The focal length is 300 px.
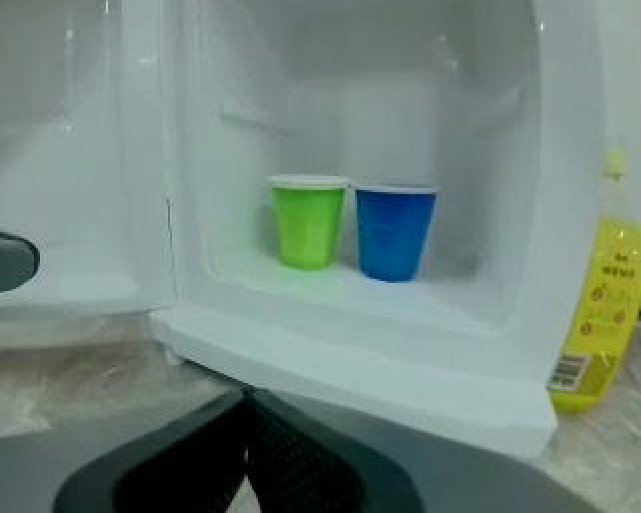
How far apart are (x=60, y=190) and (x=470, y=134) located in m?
0.39

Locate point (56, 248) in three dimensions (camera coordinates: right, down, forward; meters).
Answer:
(-0.231, -0.005, 0.204)

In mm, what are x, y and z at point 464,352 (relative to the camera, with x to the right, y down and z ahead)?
(93, 61, 188)

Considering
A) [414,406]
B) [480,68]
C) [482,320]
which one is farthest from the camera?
[480,68]

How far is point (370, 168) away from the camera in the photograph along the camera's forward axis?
12.90 inches

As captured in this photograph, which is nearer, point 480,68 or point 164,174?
point 164,174

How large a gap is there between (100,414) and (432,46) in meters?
0.45

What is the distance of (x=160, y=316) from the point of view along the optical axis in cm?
23.4

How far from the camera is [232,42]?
231mm

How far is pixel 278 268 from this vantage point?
0.27 meters

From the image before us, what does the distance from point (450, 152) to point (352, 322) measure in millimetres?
201

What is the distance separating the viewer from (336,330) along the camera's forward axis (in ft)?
0.72

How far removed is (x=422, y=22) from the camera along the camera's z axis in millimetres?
269

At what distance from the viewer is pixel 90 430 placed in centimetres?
15.9

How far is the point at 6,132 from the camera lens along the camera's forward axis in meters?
0.16

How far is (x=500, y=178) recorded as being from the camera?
23.7 cm

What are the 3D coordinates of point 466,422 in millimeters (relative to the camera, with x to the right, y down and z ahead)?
(83, 90, 154)

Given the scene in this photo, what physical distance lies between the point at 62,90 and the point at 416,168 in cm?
34.4

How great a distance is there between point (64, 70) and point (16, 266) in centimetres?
18.7

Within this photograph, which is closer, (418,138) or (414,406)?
(414,406)

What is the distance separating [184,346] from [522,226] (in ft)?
0.84

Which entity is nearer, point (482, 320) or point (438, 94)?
point (482, 320)

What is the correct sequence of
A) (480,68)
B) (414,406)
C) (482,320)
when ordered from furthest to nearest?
(480,68) → (482,320) → (414,406)
